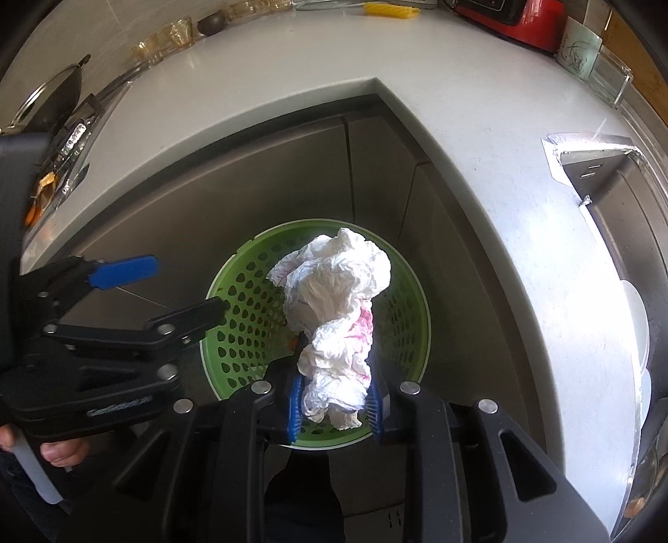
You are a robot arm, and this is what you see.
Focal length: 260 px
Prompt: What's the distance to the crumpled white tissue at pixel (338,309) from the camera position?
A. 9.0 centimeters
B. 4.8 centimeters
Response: A.

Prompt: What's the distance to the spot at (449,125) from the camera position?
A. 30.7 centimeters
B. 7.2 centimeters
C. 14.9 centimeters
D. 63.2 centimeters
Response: C.

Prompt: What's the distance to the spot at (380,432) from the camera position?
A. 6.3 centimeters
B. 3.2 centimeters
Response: A.

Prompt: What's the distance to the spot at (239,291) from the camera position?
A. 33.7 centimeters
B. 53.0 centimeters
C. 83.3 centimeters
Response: A.

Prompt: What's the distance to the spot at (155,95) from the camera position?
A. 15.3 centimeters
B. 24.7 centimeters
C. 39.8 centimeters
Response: B.

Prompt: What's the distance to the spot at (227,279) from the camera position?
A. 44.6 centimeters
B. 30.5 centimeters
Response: B.

